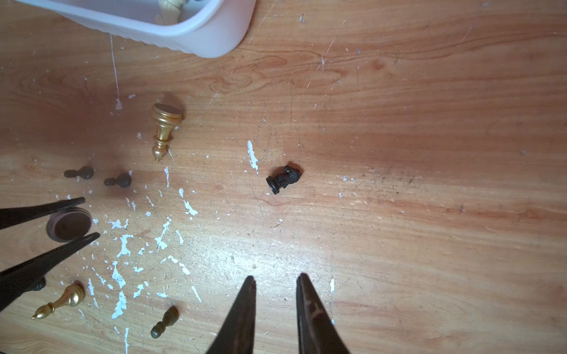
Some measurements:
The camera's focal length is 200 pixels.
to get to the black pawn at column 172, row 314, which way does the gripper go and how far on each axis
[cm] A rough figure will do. Measured from the fingertips in the gripper frame, the black pawn at column 172, row 314 lies 12 centimetres to the left, 15 centimetres down and 7 centimetres forward.
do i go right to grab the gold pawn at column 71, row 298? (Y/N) N.
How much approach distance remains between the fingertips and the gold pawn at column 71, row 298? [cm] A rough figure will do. Measured along the approach axis, the fingertips are short of the gold pawn at column 71, row 298 by 9 centimetres.
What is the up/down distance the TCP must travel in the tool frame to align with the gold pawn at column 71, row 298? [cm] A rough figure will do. The TCP, moving up or down in the tool frame to center on the gold pawn at column 71, row 298, needs to go 16 centimetres down.
